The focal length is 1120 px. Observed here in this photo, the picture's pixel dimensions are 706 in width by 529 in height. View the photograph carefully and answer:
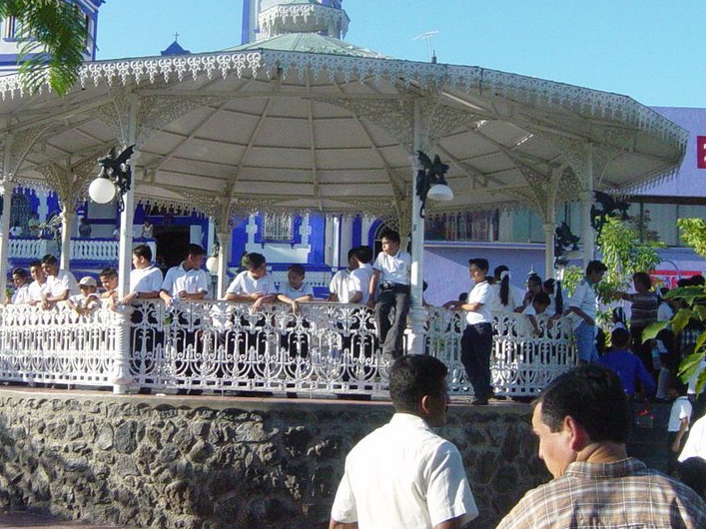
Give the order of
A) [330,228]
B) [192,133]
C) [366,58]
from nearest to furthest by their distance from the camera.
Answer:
[366,58]
[192,133]
[330,228]

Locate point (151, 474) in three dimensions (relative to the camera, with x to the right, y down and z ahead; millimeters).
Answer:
(-1941, 2021, 10805)

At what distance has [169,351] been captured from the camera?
11.2m

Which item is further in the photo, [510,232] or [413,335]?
[510,232]

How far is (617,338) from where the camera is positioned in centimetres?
1148

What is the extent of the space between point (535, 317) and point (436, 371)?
776 cm

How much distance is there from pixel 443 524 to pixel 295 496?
6.87 meters

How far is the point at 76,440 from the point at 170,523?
51.5 inches

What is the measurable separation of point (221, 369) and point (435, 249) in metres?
20.7

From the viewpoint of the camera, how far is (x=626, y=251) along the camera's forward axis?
23.4 meters

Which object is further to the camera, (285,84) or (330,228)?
(330,228)

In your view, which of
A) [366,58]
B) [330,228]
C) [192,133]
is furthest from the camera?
[330,228]

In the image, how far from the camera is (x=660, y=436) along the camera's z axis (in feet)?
39.1

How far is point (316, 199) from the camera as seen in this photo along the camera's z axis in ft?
58.0

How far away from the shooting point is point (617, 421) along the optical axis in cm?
316

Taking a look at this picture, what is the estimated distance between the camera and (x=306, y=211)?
1804 cm

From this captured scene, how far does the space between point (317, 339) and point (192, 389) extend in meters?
1.37

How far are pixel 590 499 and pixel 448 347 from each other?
343 inches

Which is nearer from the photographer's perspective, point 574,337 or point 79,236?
point 574,337

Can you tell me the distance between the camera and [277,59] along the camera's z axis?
10557mm

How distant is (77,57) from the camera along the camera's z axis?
20.1 feet

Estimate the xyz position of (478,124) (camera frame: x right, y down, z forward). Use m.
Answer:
(1.61, -1.80, 14.39)

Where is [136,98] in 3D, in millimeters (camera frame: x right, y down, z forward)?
(-2270, -1741, 11607)
